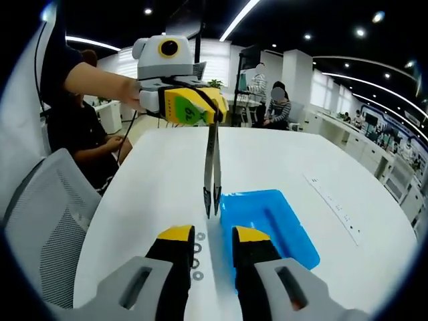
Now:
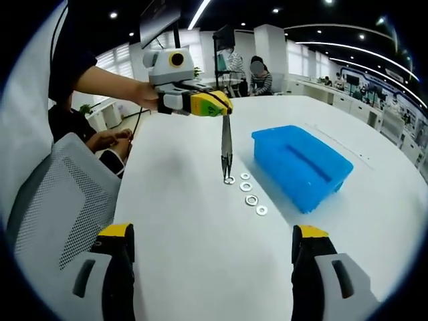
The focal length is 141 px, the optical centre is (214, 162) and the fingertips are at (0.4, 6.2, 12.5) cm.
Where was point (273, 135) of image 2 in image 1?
[248, 199]
